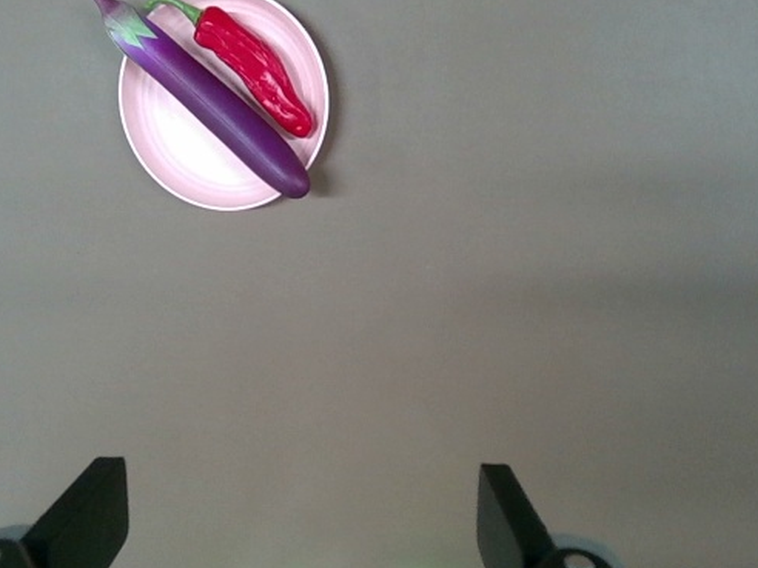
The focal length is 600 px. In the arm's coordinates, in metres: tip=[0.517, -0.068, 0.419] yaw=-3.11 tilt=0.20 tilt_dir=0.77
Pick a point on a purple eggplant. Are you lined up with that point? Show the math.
Purple eggplant: pixel (145, 43)
Spot straight below the gripper: (396, 239)
Gap right in the picture ≈ -0.205 m
Gap up in the picture ≈ 0.178 m
Picture right, in the arm's axes = (cos(yaw), sin(yaw)) = (cos(-3.11), sin(-3.11)) = (-1.000, -0.032)
Picture up, in the arm's axes = (-sin(yaw), cos(yaw)) = (0.032, -1.000)
Move = gap right · picture right + gap up · picture up = -0.205 · (-1.000, -0.032) + 0.178 · (0.032, -1.000) = (0.211, -0.171) m
New position = tip + move = (0.517, -0.068) + (0.211, -0.171) = (0.728, -0.239) m
Distance to move = √(0.211² + (-0.171)²) = 0.272 m
Lined up (within 0.02 m)? 0.272 ≥ 0.02, so no
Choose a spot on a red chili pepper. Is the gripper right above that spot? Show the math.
Red chili pepper: pixel (221, 34)
Spot straight below the gripper: (396, 239)
Gap right in the picture ≈ -0.146 m
Gap up in the picture ≈ 0.186 m
Picture right, in the arm's axes = (cos(yaw), sin(yaw)) = (cos(-3.11), sin(-3.11)) = (-1.000, -0.032)
Picture up, in the arm's axes = (-sin(yaw), cos(yaw)) = (0.032, -1.000)
Move = gap right · picture right + gap up · picture up = -0.146 · (-1.000, -0.032) + 0.186 · (0.032, -1.000) = (0.152, -0.181) m
New position = tip + move = (0.517, -0.068) + (0.152, -0.181) = (0.669, -0.249) m
Distance to move = √(0.152² + (-0.181)²) = 0.236 m
Lined up (within 0.02 m)? 0.236 ≥ 0.02, so no
